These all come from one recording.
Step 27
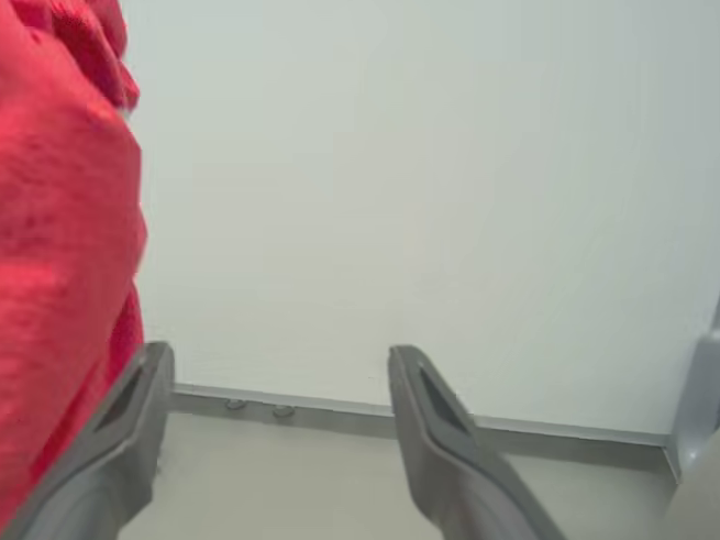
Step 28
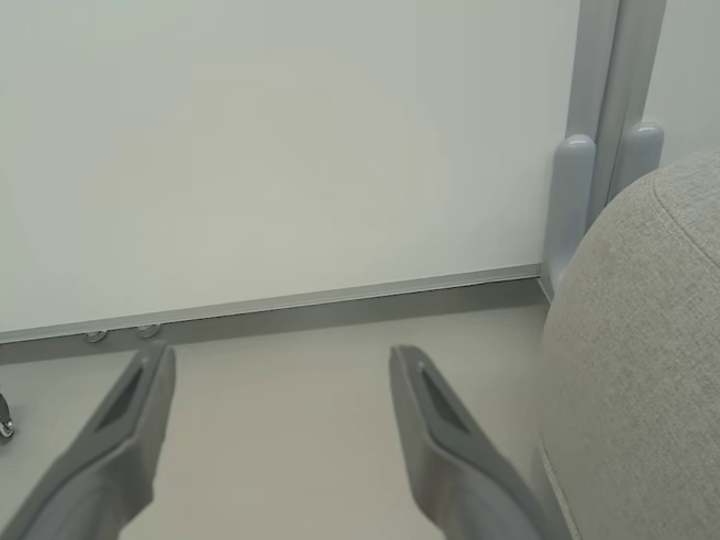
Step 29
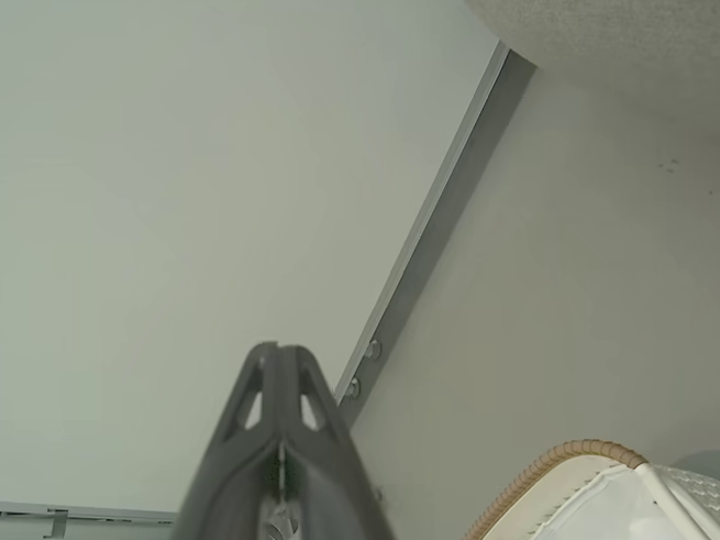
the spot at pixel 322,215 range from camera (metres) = 0.74
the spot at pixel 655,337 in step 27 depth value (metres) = 0.70
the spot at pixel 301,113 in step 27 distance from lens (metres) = 0.66
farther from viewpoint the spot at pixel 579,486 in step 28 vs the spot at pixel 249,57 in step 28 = spot at pixel 249,57 in step 28
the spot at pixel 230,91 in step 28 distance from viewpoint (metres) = 0.55
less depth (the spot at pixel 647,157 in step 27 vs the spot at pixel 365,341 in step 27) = spot at pixel 647,157 in step 27
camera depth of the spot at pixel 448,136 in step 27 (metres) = 0.65
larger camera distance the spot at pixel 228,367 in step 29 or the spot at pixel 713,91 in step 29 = spot at pixel 228,367 in step 29
